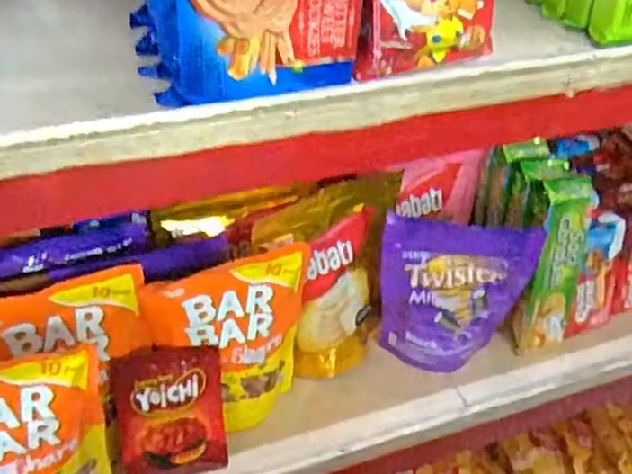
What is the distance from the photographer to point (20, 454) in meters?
0.553

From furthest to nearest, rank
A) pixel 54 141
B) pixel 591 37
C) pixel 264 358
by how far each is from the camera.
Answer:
pixel 264 358 → pixel 591 37 → pixel 54 141

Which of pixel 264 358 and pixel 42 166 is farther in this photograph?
pixel 264 358

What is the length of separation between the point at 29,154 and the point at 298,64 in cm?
16.7

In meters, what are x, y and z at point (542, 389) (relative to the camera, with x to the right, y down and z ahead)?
(0.251, 0.167, 0.771)

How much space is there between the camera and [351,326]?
0.753 meters

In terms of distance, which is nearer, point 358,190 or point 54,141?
point 54,141

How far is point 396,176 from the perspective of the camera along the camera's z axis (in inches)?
27.99

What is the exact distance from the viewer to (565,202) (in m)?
0.707

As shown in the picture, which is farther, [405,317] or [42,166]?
[405,317]

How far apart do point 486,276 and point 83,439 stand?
1.368ft

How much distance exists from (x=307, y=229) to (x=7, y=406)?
0.990ft

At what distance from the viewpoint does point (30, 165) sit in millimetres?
383

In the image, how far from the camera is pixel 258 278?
0.622 m

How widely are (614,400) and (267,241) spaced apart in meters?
0.606

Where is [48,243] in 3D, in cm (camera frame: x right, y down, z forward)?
(-24.9, 0.5, 63.9)

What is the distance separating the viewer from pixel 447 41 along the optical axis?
0.462m

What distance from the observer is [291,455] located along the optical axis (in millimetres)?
704

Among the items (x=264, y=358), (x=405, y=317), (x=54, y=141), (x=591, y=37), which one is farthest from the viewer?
(x=405, y=317)

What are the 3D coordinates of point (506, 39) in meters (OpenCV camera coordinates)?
(0.152, -0.158, 0.535)

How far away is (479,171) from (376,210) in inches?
6.63

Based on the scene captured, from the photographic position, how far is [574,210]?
71.3cm

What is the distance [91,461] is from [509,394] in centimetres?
43.6
